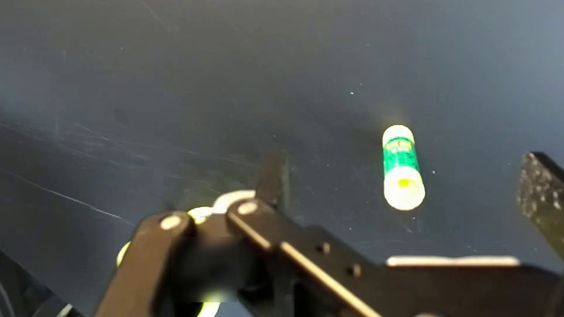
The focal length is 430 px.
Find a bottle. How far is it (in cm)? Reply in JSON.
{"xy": [401, 162], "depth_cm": 34.8}
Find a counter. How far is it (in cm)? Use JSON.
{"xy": [277, 22], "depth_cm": 41.7}
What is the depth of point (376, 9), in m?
0.401
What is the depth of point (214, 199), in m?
0.494
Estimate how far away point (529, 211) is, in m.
0.153
